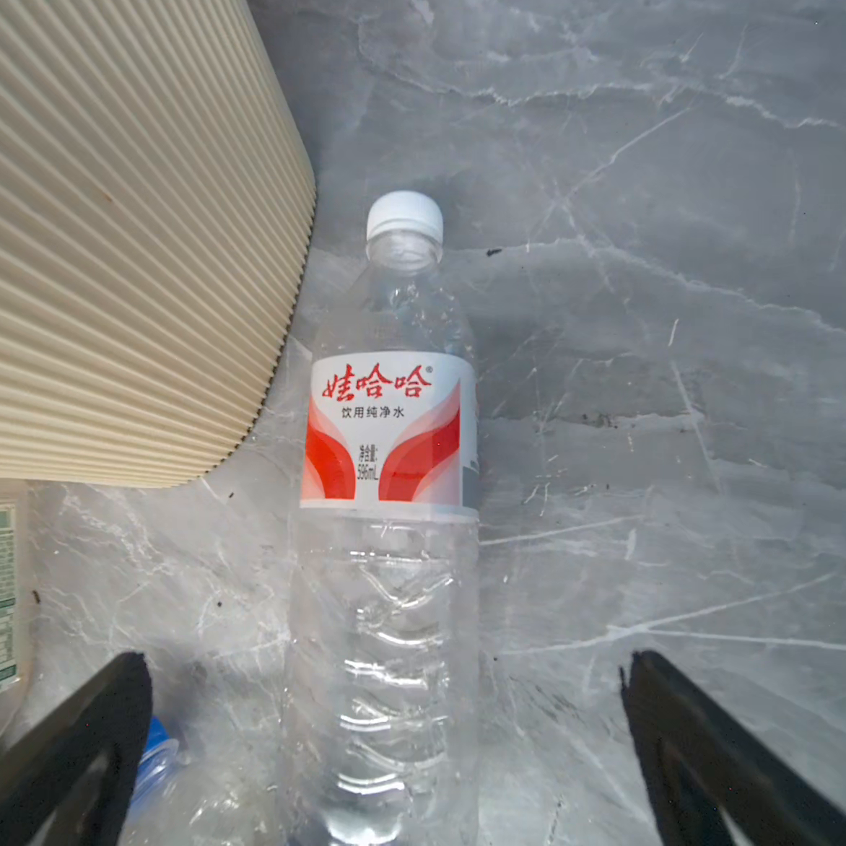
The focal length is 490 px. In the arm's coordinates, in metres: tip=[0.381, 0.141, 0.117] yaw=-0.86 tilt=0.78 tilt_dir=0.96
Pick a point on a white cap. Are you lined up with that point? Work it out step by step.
White cap: at (405, 209)
Going straight down, the gripper lands at: (445, 610)
Offset right in the image ≈ -0.005 m
Offset up in the image ≈ 0.144 m
Image right, in the arm's axes = (cos(yaw), sin(yaw)) = (cos(-0.86), sin(-0.86)) = (0.652, -0.758)
Image up, in the arm's axes = (-sin(yaw), cos(yaw)) = (0.758, 0.652)
Move = offset right × image right + offset up × image up = -0.005 × (0.652, -0.758) + 0.144 × (0.758, 0.652) = (0.106, 0.098) m
Target = tip + move = (0.381, 0.141) + (0.106, 0.098) = (0.487, 0.239) m
Distance to move = √(0.106² + 0.098²) = 0.144 m
Lined up (within 0.02 m)? 0.144 ≥ 0.02, so no
